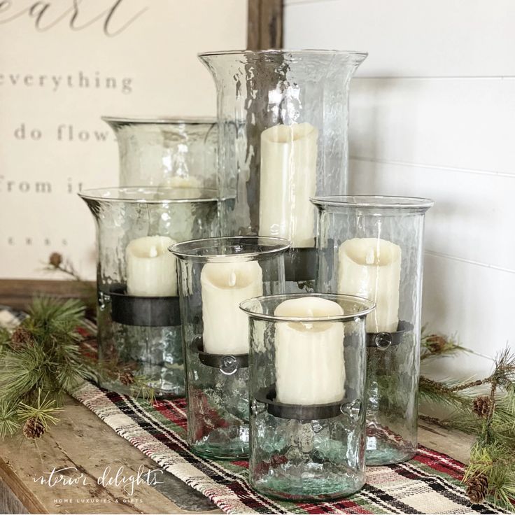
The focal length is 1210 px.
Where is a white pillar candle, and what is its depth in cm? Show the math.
Position in the image: (289, 183)
Endpoints: (289, 126), (293, 246)
Apparent size = sqrt((293 - 289)^2 + (246 - 126)^2) = 120 px
True size ≈ 16.0 cm
Depth = focal length * true size / apparent size = 1210 * 16.0 / 120 = 161.3 cm
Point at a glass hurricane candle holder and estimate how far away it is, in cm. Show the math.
Position in the image: (394, 289)
Endpoints: (367, 196), (401, 461)
Apparent size = sqrt((401 - 367)^2 + (461 - 196)^2) = 267 px
True size ≈ 32.9 cm
Depth = focal length * true size / apparent size = 1210 * 32.9 / 267 = 149.1 cm
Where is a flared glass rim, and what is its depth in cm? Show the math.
Position in the image: (285, 52)
Endpoints: (197, 54), (367, 52)
Apparent size = sqrt((367 - 197)^2 + (54 - 52)^2) = 170 px
True size ≈ 22.0 cm
Depth = focal length * true size / apparent size = 1210 * 22.0 / 170 = 156.6 cm
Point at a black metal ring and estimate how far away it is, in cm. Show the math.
Position in the image: (298, 408)
Endpoints: (254, 397), (342, 412)
Apparent size = sqrt((342 - 254)^2 + (412 - 397)^2) = 89 px
True size ≈ 10.1 cm
Depth = focal length * true size / apparent size = 1210 * 10.1 / 89 = 137.3 cm
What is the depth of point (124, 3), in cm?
216.7
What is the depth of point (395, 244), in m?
1.49
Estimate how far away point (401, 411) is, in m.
1.50
